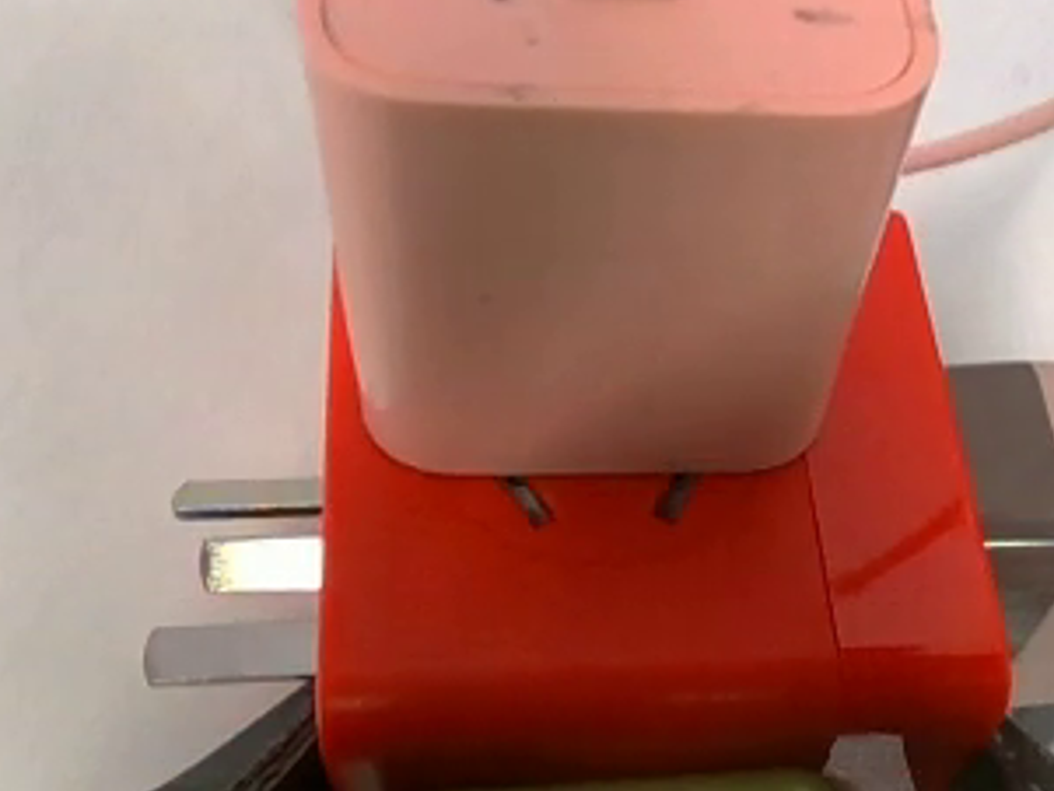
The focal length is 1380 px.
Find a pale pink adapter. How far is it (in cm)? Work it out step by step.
Pixel: (611, 194)
Endpoints: (314, 95), (927, 83)
Size in pixels = √((927 - 314)² + (95 - 83)²) = 613 px
Real size ≈ 4.0 cm
Distance = focal length × real size / size in pixels = 1380 × 4.0 / 613 = 9.0 cm
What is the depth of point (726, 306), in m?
0.10
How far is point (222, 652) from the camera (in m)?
0.14
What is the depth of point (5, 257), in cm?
17.0
